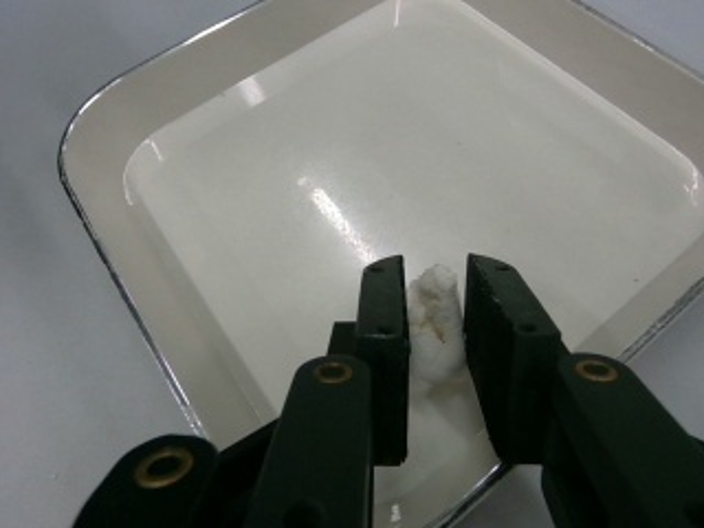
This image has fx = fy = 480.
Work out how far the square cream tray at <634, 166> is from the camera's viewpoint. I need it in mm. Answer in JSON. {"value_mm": 127}
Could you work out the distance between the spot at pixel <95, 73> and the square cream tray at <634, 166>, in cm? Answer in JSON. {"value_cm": 18.6}
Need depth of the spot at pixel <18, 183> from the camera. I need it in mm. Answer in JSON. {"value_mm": 162}
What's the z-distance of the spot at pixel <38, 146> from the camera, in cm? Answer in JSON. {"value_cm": 16.9}
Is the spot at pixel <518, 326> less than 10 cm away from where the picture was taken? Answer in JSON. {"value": true}
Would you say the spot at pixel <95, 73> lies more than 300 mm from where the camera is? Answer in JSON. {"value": false}
